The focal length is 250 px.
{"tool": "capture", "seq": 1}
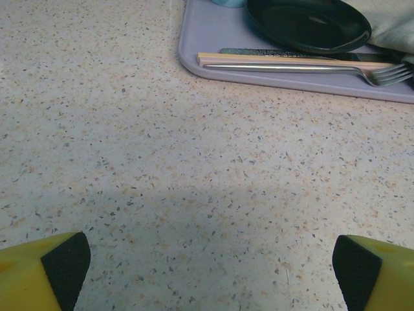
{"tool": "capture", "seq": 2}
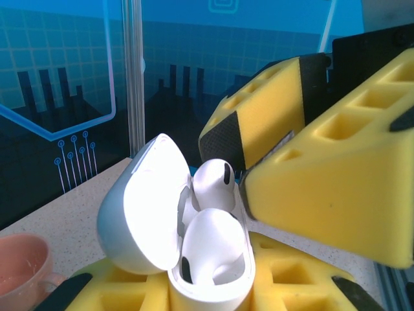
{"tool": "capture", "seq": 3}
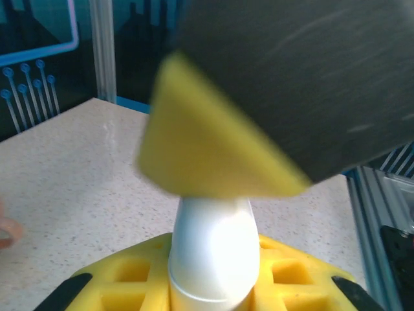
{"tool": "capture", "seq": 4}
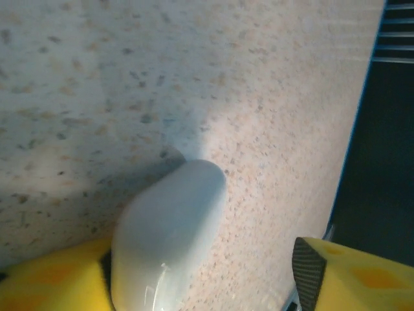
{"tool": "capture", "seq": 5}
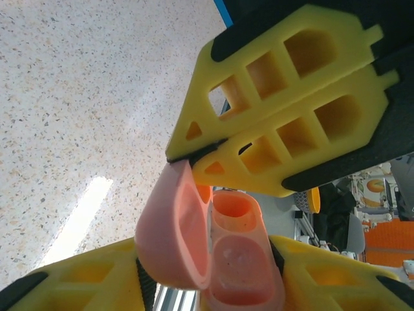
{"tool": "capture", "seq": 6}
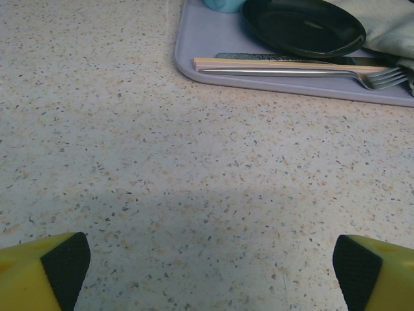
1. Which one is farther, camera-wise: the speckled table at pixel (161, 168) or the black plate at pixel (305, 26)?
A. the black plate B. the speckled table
A
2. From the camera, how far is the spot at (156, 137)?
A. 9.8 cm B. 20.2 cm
B
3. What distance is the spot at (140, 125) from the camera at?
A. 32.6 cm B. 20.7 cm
B
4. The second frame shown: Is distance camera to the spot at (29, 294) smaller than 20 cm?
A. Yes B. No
B
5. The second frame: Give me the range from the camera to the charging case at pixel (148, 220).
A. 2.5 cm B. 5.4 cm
B
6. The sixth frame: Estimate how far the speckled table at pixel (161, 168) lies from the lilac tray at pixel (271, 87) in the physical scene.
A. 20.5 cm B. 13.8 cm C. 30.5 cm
B
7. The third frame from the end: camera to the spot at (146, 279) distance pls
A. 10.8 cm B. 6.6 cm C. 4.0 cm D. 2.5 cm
B
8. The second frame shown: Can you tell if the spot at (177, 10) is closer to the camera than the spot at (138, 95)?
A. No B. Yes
B
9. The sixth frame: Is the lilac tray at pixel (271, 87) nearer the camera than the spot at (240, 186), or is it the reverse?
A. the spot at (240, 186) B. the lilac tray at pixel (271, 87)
A
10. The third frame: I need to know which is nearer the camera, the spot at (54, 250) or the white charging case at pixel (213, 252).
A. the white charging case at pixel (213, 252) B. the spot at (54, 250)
A
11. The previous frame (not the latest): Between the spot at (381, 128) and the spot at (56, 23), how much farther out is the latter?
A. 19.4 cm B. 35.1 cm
A
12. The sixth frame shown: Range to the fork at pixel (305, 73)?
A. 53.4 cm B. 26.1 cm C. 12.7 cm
B
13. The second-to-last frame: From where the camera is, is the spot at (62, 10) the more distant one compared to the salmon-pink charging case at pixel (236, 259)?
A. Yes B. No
A
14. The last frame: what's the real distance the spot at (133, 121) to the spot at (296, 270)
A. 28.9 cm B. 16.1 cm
B
